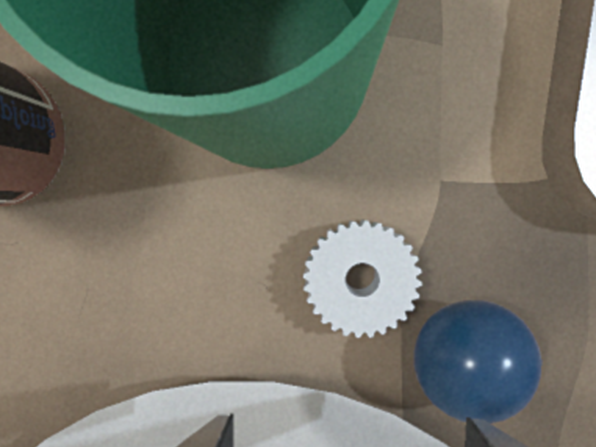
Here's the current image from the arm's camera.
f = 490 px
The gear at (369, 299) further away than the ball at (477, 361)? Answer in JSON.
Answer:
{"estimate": true}
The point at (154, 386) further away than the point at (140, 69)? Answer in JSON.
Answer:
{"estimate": true}
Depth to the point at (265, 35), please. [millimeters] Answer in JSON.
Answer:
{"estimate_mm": 185}
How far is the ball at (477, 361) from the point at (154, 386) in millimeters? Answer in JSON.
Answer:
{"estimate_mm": 127}
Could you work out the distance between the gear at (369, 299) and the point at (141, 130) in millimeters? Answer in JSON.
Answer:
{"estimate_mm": 109}
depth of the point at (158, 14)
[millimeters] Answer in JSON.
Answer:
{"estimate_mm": 171}
